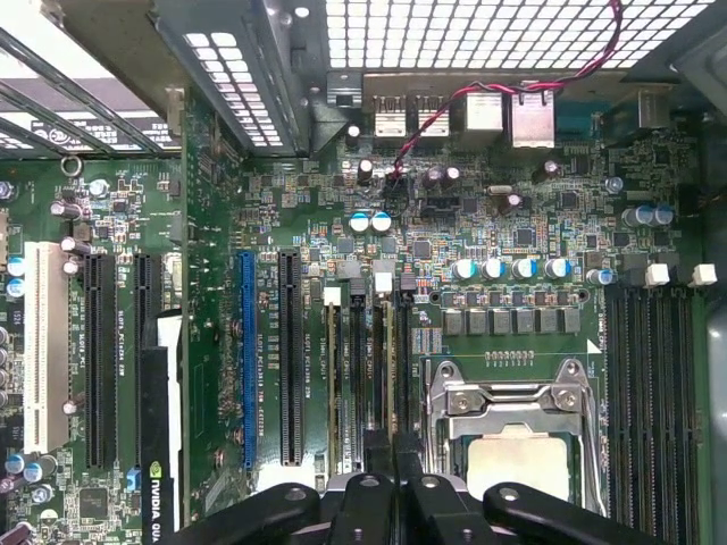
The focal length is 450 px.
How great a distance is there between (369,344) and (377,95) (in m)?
0.10

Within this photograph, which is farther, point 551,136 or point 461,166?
point 461,166

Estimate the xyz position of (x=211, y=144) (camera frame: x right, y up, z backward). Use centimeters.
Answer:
(-4.9, 4.4, -14.6)

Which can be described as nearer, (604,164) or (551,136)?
(551,136)

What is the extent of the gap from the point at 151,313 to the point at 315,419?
83mm

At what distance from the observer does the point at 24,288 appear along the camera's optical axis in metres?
0.18

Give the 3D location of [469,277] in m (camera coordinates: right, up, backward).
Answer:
(0.046, 0.001, -0.192)

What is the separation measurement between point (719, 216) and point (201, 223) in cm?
21.3

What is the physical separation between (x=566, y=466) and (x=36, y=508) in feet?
0.75

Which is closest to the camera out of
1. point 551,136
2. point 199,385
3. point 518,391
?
point 199,385

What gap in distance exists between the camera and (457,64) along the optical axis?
0.16 meters

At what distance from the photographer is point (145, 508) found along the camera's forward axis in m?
0.13

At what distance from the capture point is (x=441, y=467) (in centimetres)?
19.4

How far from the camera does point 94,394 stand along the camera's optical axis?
18.8 cm

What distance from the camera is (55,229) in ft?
0.64

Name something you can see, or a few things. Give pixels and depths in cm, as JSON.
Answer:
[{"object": "main board", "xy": [500, 227], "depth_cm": 20.0}]

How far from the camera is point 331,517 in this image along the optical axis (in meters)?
0.09

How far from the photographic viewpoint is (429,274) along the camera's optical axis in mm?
199
